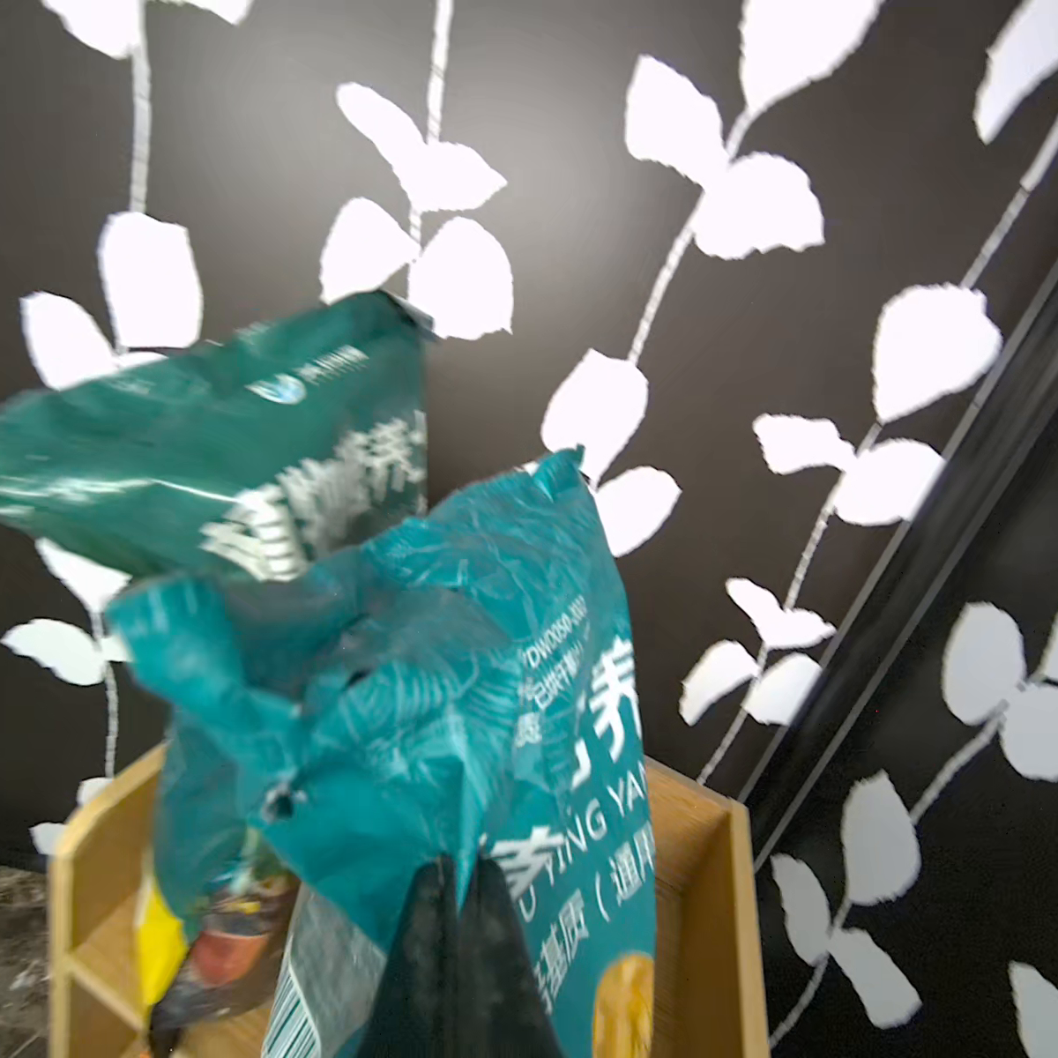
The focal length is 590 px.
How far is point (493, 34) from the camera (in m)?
0.386
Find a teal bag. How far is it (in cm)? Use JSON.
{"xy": [237, 457], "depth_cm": 19.1}
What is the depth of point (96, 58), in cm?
39.1
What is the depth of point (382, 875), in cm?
9.0
